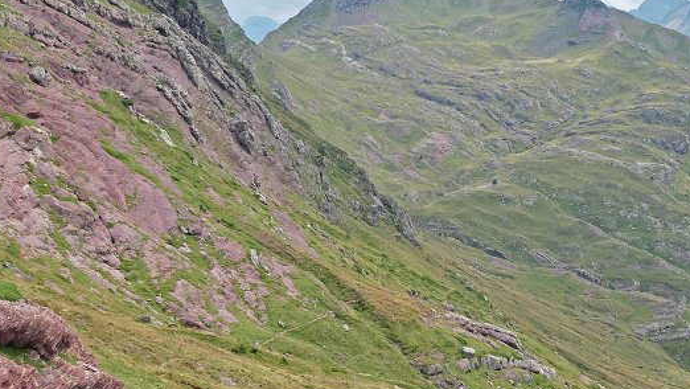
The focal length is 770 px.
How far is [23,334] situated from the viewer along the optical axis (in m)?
49.9

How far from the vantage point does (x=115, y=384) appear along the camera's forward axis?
52636 millimetres

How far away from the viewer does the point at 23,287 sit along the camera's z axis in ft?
233

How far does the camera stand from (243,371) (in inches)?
3076

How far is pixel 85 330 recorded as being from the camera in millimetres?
69801

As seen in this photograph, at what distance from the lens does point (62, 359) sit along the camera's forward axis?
52183 millimetres

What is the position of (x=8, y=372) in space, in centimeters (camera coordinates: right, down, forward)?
(-1837, 1009, 4639)

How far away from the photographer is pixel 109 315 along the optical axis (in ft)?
263

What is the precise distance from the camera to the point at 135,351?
233ft

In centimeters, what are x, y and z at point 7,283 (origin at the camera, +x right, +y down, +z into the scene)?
(-2295, 642, 5825)

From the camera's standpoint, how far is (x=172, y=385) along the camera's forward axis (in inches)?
2419
